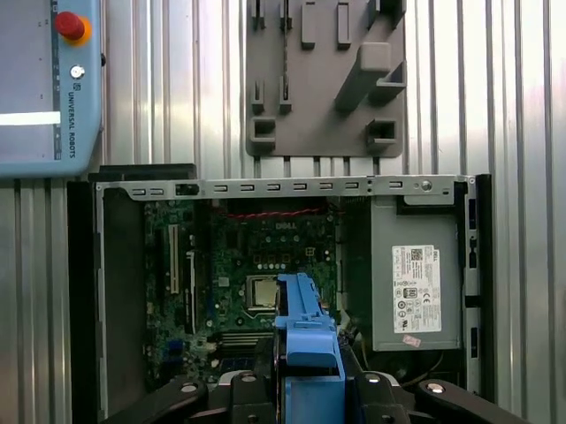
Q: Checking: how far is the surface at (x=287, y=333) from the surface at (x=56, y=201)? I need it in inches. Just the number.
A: 17.6
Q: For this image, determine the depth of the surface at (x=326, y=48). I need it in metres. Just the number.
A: 0.457
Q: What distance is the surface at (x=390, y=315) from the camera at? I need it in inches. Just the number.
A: 12.2
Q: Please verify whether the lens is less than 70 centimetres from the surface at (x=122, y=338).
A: Yes
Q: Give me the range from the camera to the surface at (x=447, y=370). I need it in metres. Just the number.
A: 0.317
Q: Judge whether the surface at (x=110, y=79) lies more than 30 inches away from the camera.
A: No
